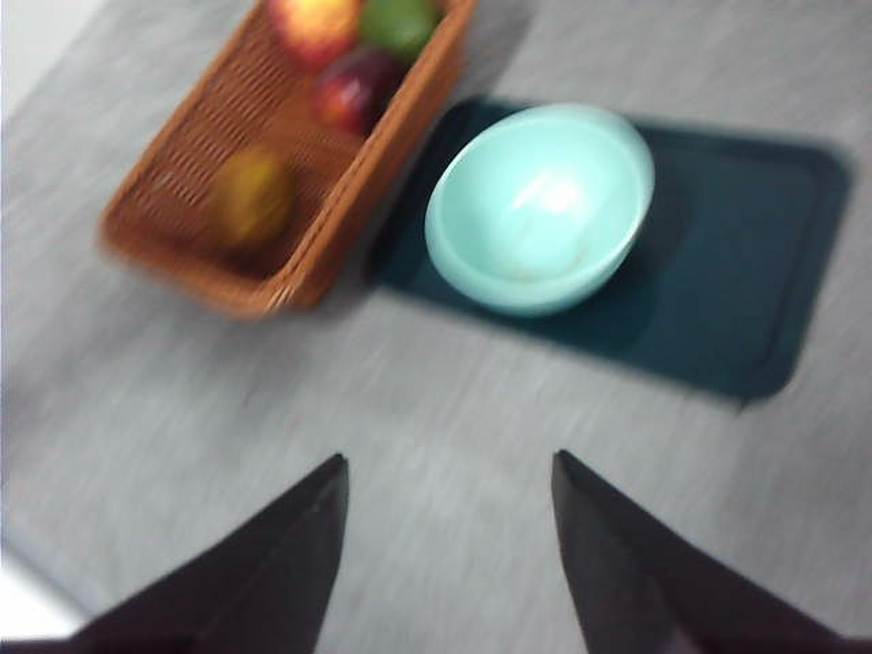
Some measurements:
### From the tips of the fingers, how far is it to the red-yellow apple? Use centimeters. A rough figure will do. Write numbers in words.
Forty-three centimetres

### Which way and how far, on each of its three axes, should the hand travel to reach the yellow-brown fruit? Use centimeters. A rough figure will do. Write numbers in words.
Fourteen centimetres left, then zero centimetres up, then thirty-three centimetres forward

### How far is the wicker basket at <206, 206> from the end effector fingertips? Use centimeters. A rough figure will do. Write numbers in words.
Forty-four centimetres

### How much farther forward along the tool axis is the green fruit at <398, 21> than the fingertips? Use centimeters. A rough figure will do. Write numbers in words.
Thirty-seven centimetres

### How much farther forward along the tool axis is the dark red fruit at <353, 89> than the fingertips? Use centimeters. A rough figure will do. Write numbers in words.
Thirty-five centimetres

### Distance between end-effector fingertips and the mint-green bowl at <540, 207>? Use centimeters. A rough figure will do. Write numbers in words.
Twenty-nine centimetres

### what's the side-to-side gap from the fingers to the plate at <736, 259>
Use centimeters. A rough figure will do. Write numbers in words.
Sixteen centimetres right

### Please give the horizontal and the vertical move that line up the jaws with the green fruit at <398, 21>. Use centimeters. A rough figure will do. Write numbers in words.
Three centimetres left, then eleven centimetres up

